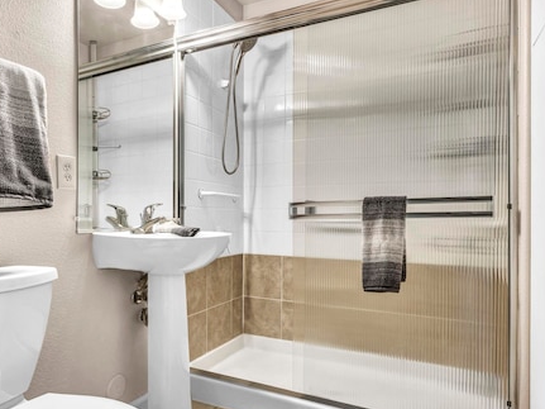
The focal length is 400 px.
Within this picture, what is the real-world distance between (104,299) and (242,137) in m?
1.34

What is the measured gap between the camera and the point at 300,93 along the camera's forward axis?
176 cm

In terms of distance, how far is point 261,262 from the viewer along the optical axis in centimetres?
246

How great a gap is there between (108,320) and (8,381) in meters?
0.58

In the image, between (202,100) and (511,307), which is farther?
(202,100)

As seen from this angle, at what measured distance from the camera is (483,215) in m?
1.44

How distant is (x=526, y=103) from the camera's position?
1.31m

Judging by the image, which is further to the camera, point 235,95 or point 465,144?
point 235,95

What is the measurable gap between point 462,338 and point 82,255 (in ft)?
4.65

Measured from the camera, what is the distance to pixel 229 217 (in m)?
2.40

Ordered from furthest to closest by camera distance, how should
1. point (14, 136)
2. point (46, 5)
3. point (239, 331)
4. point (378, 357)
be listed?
1. point (239, 331)
2. point (378, 357)
3. point (46, 5)
4. point (14, 136)

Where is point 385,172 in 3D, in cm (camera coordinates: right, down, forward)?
(42, -12, 158)

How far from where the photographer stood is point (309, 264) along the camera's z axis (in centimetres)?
172

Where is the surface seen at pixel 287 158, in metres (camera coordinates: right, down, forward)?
(0.08, -0.26, 2.35)

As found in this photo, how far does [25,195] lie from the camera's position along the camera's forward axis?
1.10 m

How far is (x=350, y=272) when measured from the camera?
5.38 feet

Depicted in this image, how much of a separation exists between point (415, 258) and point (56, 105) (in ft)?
4.66

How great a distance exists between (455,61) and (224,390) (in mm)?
1649

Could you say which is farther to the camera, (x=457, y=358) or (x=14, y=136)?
(x=457, y=358)

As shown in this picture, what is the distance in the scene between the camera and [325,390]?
165cm

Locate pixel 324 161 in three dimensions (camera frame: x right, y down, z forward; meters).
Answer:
(0.21, -0.17, 1.68)

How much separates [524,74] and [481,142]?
0.77 feet

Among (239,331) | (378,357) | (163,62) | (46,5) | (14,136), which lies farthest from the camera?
(239,331)
